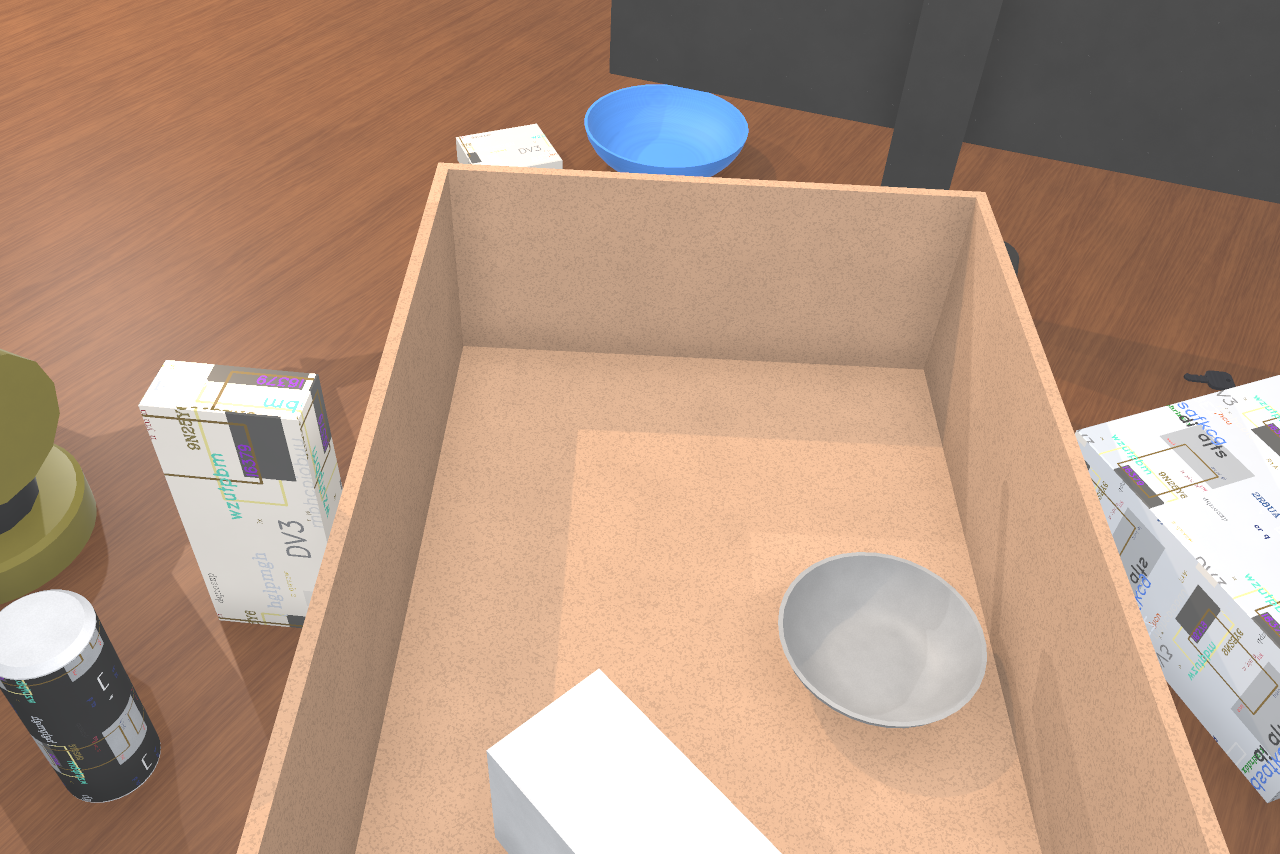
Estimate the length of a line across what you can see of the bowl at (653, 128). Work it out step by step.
Physical size ≈ 16.5 cm
Opposite edges: (585, 125), (747, 134)
Apparent size = √((747 − 585)² + (134 − 125)²) = 162 px
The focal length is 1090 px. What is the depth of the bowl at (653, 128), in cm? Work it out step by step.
Depth = focal length × physical size ÷ apparent size = 1090 × 16.5 ÷ 162 = 111.0 cm
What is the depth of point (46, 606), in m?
0.549
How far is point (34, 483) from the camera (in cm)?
72.4
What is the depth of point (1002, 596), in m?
0.701
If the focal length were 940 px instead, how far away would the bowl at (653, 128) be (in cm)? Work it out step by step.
Depth = focal length × physical size ÷ apparent size = 940 × 16.5 ÷ 162 = 95.7 cm
